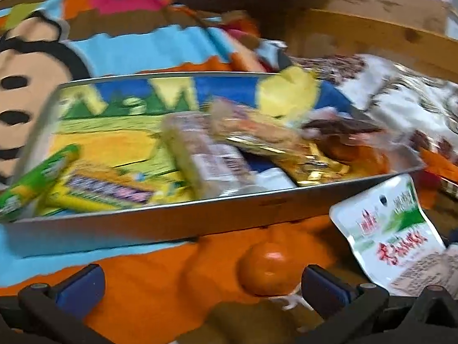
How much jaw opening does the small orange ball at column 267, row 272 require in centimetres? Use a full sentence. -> A gripper closing on the small orange ball at column 267, row 272 needs an opening of about 3.7 centimeters.
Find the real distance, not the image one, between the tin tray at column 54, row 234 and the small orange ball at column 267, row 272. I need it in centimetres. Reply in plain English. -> Straight-line distance, the tin tray at column 54, row 234 to the small orange ball at column 267, row 272: 13.3 centimeters.
